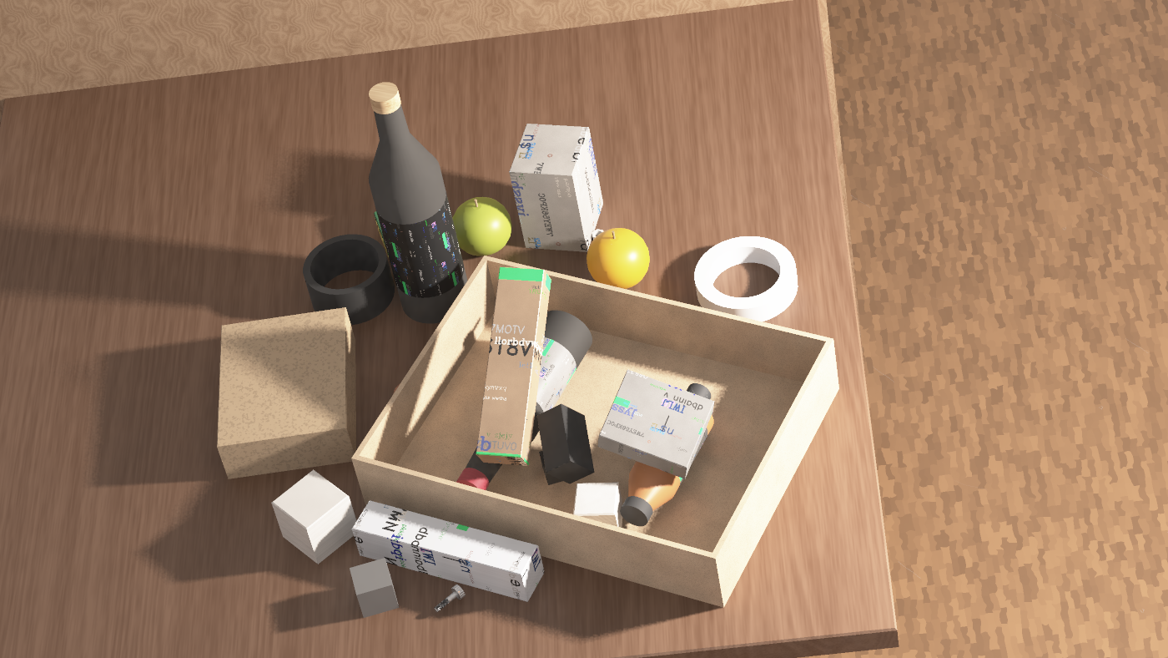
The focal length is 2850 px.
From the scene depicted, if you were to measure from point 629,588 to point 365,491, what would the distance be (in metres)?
0.299

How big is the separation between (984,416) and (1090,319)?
0.229 m

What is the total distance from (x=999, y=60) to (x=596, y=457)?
167.5cm

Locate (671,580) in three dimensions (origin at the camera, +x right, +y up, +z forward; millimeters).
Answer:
(84, -244, 2758)

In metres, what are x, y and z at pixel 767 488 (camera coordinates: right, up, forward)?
(0.180, -0.157, 2.791)

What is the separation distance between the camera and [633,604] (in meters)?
2.769

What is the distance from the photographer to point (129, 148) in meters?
3.347

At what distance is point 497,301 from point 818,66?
23.87 inches

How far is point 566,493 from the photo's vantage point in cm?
287.6

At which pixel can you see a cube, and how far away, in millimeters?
(599,502), 2806 millimeters

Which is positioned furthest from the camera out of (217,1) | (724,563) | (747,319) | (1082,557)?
(1082,557)

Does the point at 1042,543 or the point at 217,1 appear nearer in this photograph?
the point at 217,1

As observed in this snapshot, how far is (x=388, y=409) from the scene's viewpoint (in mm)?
2892

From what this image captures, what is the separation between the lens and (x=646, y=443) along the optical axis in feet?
9.187

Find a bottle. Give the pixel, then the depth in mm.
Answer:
(414, 214), 2958 mm

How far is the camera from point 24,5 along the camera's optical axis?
334.1cm

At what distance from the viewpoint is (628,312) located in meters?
2.980

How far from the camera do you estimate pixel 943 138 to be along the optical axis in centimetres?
425.9

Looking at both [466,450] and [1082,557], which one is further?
[1082,557]
